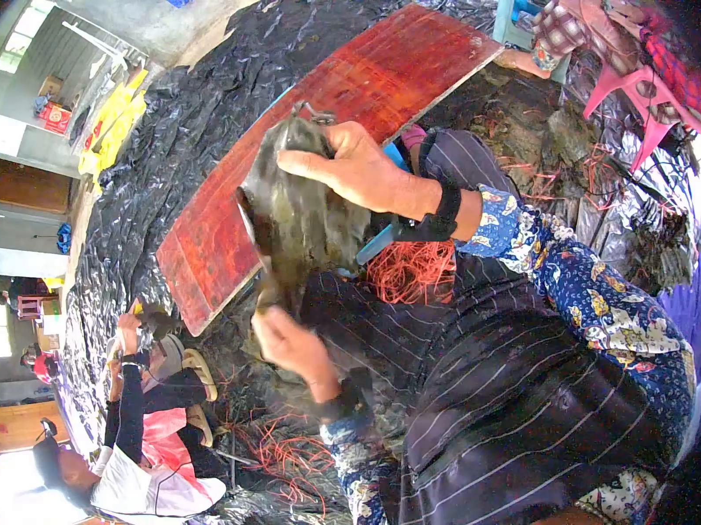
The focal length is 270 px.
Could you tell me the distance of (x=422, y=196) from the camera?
23.3cm

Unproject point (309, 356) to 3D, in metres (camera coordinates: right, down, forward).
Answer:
(-0.053, 0.126, 0.342)

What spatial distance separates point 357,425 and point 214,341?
88.9 centimetres

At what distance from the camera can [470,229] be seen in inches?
10.15

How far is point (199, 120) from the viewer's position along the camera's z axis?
1124 millimetres

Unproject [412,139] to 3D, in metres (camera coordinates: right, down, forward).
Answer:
(0.200, -0.389, 0.780)

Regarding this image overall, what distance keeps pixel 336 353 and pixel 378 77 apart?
500 millimetres

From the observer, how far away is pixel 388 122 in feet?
1.32

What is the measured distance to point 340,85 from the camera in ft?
1.41

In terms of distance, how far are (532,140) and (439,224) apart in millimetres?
834

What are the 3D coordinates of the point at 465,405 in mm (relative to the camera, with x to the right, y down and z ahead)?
(107, 130, 206)

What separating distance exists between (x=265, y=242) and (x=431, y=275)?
1.989ft

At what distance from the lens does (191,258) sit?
0.51 m

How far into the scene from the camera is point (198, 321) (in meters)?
0.50

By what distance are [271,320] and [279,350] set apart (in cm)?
4.1

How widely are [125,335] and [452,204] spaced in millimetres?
926

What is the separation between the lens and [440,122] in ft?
2.61

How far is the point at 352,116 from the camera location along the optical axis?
41.9 centimetres
